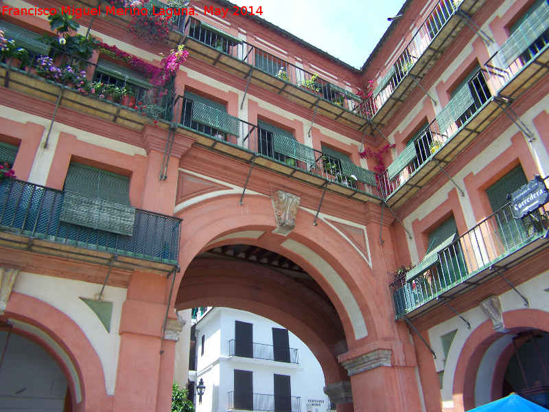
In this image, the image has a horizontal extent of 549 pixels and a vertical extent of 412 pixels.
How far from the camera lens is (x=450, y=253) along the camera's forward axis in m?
11.8

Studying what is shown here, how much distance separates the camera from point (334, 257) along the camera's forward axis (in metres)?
12.8

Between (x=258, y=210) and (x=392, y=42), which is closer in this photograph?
(x=258, y=210)

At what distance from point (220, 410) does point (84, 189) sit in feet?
54.2

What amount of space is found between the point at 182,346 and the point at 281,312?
8.50 metres

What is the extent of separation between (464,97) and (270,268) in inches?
322

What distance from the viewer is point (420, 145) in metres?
14.5

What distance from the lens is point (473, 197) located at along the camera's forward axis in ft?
38.4

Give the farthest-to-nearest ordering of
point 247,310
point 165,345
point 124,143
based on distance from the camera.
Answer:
point 247,310 > point 124,143 > point 165,345

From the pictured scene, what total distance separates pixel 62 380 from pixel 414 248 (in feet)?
31.6

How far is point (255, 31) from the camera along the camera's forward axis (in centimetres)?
1667

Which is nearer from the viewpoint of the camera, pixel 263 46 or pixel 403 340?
pixel 403 340

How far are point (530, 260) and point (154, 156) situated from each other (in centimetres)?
852

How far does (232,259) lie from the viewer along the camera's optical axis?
1563 centimetres

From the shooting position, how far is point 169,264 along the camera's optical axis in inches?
358

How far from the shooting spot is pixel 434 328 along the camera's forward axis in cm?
1220

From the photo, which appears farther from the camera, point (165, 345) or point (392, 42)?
point (392, 42)

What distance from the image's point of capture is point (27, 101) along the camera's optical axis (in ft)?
33.6

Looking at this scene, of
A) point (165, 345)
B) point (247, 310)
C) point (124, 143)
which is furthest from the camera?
point (247, 310)

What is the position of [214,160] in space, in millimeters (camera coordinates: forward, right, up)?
(11977, -1537, 1168)

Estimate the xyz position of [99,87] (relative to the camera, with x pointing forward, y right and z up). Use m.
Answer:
(10.80, -4.03, 2.73)

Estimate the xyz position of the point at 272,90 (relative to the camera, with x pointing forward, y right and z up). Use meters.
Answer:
(14.95, -0.08, 3.69)

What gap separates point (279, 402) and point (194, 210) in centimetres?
1645
